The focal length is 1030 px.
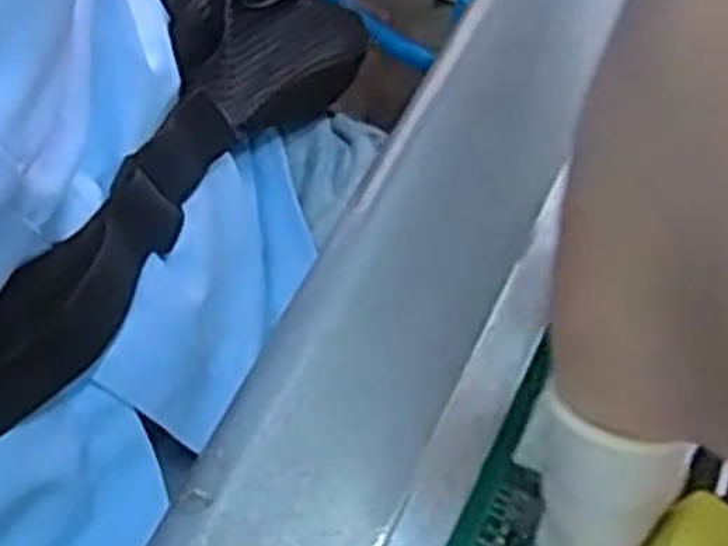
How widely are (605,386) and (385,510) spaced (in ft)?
0.192

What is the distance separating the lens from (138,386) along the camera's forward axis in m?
0.318

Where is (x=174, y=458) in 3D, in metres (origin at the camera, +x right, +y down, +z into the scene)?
(-0.062, 0.060, 0.330)

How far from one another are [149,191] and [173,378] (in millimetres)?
60

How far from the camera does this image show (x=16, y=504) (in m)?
0.294

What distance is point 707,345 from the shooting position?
12.3 centimetres

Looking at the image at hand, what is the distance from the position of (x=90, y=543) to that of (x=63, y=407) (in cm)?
4.7

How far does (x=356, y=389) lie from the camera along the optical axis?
0.202 m

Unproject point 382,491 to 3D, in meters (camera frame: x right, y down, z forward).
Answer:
(0.003, 0.040, 0.190)

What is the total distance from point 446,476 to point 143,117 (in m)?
0.181

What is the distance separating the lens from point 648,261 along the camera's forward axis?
12.8cm

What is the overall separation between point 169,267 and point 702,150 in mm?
233

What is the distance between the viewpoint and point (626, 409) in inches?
5.71

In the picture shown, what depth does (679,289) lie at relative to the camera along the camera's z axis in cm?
12.5

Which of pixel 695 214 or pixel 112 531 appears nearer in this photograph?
pixel 695 214

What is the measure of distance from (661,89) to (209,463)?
0.345 ft

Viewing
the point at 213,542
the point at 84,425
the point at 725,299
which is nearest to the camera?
the point at 725,299

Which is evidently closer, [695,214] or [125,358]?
[695,214]

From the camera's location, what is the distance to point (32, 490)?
0.969ft

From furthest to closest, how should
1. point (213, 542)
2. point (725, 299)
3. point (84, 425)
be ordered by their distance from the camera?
point (84, 425) > point (213, 542) > point (725, 299)

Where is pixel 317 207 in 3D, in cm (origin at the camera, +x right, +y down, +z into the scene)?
(-1.8, -2.5, 39.8)

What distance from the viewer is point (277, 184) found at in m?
0.402
